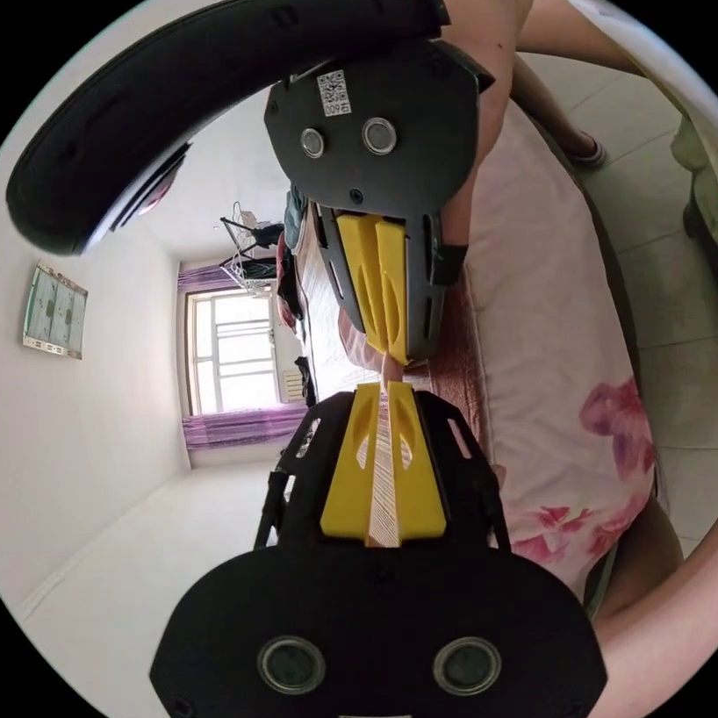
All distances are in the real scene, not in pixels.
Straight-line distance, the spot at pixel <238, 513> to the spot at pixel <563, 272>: 3.64 m.
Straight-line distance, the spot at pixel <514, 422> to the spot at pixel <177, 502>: 4.34 m.
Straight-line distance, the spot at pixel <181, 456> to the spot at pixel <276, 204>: 4.95 m.
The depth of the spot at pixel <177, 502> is 2.74 m.
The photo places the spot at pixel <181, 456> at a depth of 3.95 m.
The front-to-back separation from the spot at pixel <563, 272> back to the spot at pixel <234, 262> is 3.22 m.
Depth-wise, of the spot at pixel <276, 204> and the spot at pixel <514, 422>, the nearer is the spot at pixel <514, 422>.
